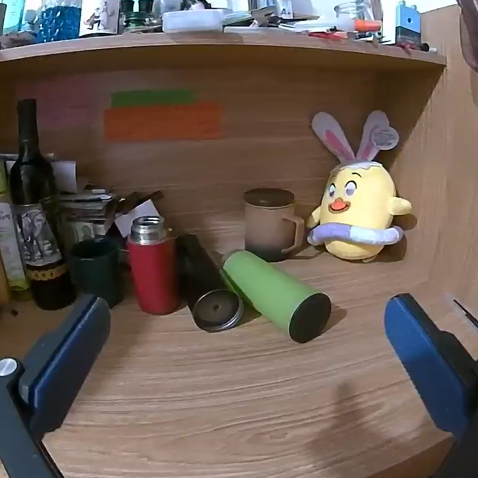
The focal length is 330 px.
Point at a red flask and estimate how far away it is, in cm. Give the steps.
Position in the image: (151, 266)
Edges: (130, 268), (176, 262)
Size in the image = sqrt((176 - 130)**2 + (268 - 262)**2) = 46 px
Actual size ~ 6.0 cm
Distance = focal length * actual size / size in the image = 330 * 6.0 / 46 = 43.0 cm
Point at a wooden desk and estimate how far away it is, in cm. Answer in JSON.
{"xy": [221, 393], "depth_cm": 28.9}
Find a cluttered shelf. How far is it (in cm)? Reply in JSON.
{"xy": [193, 47], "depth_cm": 35.5}
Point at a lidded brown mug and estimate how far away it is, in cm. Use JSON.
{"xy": [269, 224], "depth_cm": 55.5}
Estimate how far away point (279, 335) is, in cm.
38.3
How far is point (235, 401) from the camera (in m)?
0.279
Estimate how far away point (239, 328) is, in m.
0.397
